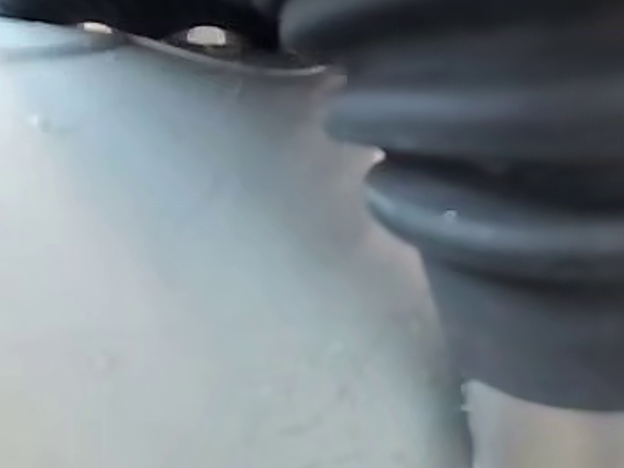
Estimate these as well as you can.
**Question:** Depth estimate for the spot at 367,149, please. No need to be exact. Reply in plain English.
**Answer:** The spot at 367,149 sits about 8 cm away.

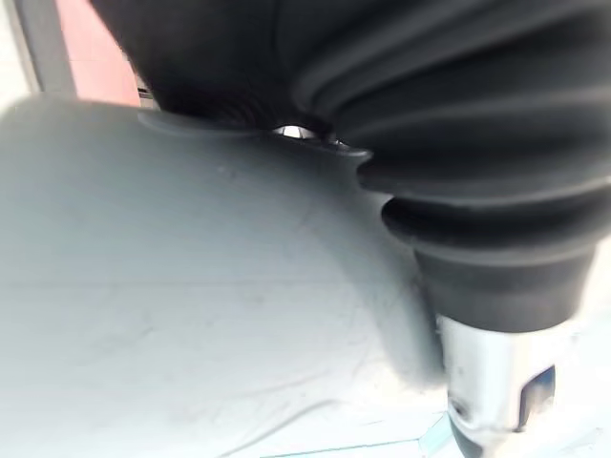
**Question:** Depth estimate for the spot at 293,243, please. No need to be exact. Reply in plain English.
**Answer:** The spot at 293,243 sits about 6 cm away.

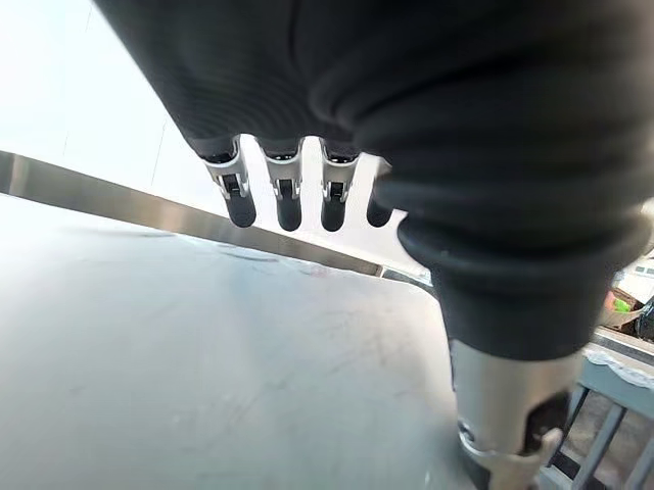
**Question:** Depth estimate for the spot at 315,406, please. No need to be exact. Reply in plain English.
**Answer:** The spot at 315,406 sits about 9 cm away.

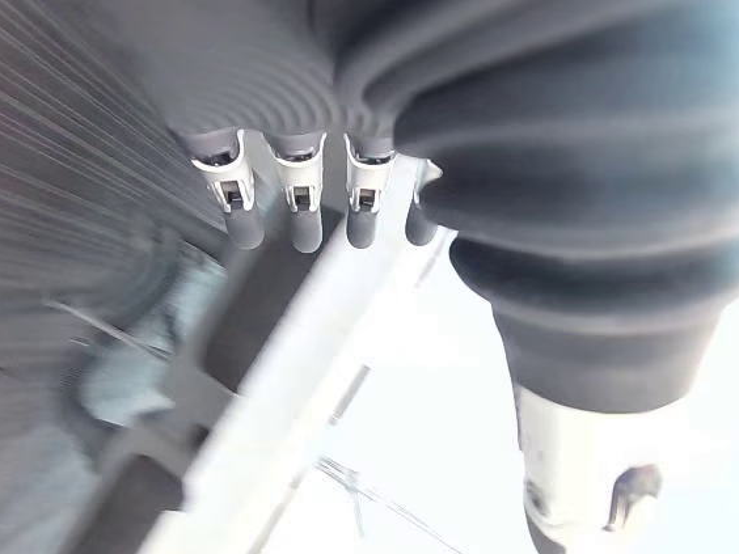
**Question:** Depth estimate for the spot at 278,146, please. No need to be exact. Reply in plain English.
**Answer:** The spot at 278,146 sits about 16 cm away.

